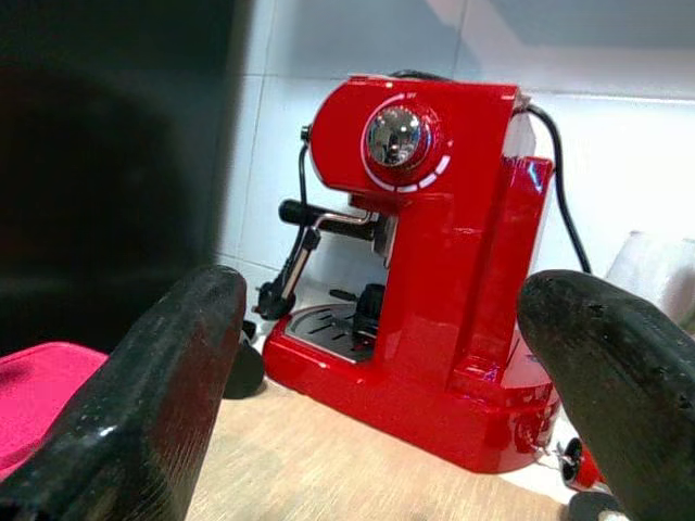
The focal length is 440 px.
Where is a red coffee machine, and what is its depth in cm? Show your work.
Position in the image: (438, 369)
Opposite edges: (409, 79), (409, 442)
Size in pixels = 442 - 79 = 363 px
True size ~ 27.7 cm
Depth = focal length * true size / size in pixels = 440 * 27.7 / 363 = 33.6 cm
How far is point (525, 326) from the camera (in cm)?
9.8
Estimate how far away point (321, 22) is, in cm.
57.5
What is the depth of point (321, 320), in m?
0.46
